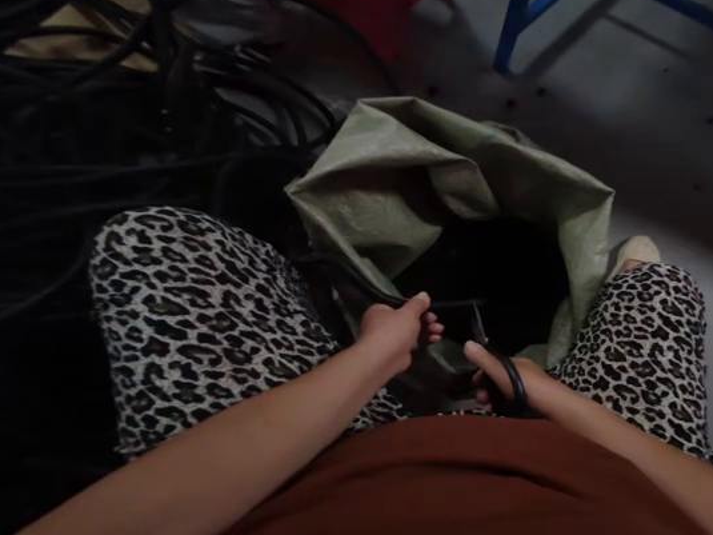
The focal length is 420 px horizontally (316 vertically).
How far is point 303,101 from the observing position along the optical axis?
97.0 centimetres

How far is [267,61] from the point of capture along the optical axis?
1013 millimetres

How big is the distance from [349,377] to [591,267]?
348mm

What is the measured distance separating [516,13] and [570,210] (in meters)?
0.675

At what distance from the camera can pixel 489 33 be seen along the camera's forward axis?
1051mm

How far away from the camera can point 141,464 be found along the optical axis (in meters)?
0.261

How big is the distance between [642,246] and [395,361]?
0.693 meters

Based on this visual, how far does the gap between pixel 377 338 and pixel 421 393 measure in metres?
0.278

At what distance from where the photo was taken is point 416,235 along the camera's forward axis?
2.082 ft

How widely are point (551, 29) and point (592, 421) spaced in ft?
4.127

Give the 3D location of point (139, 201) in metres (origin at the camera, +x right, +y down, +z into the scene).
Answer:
(-0.272, -0.115, 0.703)

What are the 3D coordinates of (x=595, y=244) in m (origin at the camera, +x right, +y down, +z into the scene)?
(0.297, -0.042, 0.482)

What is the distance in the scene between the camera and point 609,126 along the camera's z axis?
2.984 feet

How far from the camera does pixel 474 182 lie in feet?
1.756

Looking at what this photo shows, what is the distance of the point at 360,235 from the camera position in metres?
0.588

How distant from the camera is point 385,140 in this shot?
1.544ft

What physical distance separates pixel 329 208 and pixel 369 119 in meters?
0.143

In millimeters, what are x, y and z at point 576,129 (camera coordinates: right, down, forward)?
(500, -437, 909)
